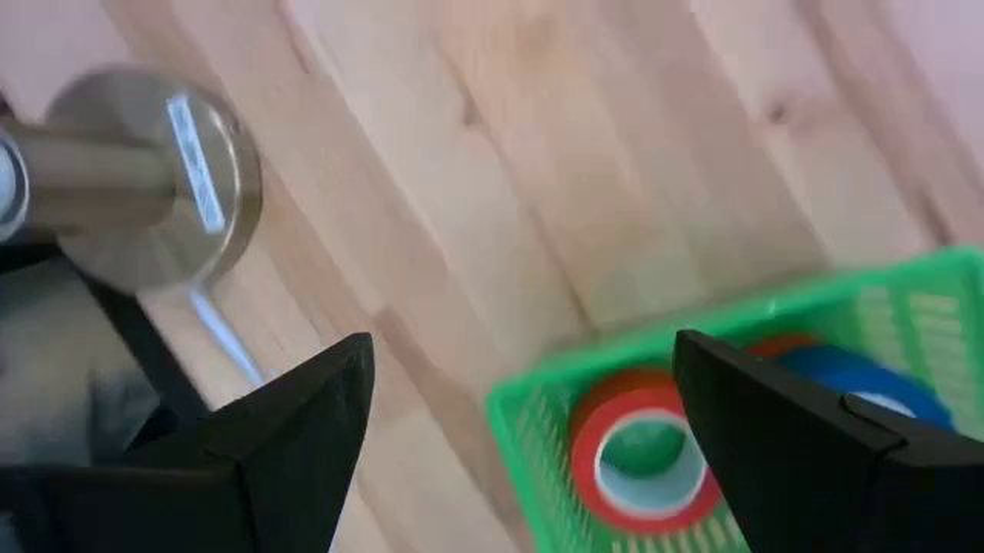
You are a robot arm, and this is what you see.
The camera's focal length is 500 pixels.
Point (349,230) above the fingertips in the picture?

Yes.

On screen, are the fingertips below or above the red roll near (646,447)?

Above.

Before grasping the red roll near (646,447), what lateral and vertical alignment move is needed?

Right by 0.06 m and down by 0.09 m.

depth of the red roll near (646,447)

0.21 m.

